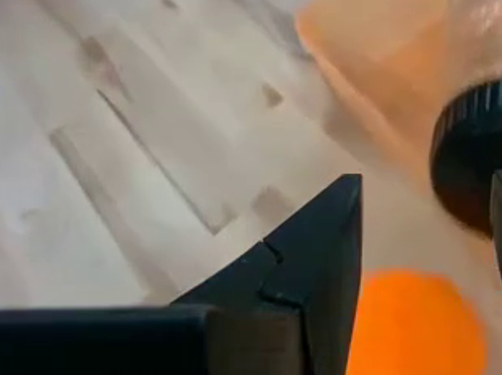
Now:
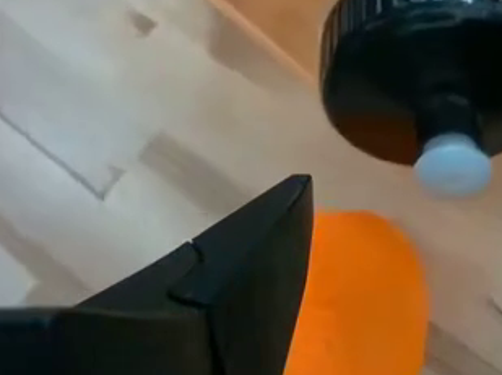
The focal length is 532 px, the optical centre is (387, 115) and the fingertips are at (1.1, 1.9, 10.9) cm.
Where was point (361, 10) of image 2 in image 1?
[473, 110]
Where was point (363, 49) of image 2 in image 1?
[468, 139]
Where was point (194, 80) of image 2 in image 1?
[307, 149]
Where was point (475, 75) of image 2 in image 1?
out of view
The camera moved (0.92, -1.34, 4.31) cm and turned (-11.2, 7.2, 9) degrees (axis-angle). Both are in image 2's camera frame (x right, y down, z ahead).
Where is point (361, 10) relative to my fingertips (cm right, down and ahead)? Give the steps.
Same point in image 1: (473, 110)
Lens distortion: small
Without the rotation = (473, 110) rotated by (11.2, -7.2, -9) degrees = (397, -3)
Shift in x = 397 - 361 = 36 px
Pixels from centre = 397 - 387 = 10 px
Depth = (focal length * move right - pixels from centre * move ahead) / shift = (532 * 0.92 - 10 * 4.31) / 36 = (489.44 - 43.1) / 36 = 446.34 / 36 = 12.4 cm
Right of the camera = (x - centre x) * depth / focal length = (361 - 387) * 12.4 / 532 = -0.6 cm
Down from the camera = (y - centre y) * depth / focal length = (10 - 115) * 12.4 / 532 = -2.4 cm
From the fingertips = (right, down, depth) - fingertips = (-0.6, -2.4, 12.4) - (1.1, 1.9, 10.9) = (-1.7, -4.3, 1.5) cm
Between the fingers? no
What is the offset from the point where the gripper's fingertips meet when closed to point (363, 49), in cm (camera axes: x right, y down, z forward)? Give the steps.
Same point in image 1: (468, 139)
Lens distortion: small
Without the rotation = (468, 139) rotated by (11.2, -7.2, -9) degrees = (396, 27)
Shift in x = 396 - 363 = 33 px
Pixels from centre = 396 - 387 = 9 px
Depth = (focal length * move right - pixels from centre * move ahead) / shift = (532 * 0.92 - 9 * 4.31) / 33 = (489.44 - 38.79) / 33 = 450.65 / 33 = 13.7 cm
Right of the camera = (x - centre x) * depth / focal length = (363 - 387) * 13.7 / 532 = -0.6 cm
Down from the camera = (y - centre y) * depth / focal length = (49 - 115) * 13.7 / 532 = -1.7 cm
From the fingertips = (right, down, depth) - fingertips = (-0.6, -1.7, 13.7) - (1.1, 1.9, 10.9) = (-1.7, -3.6, 2.8) cm
Between the fingers? no
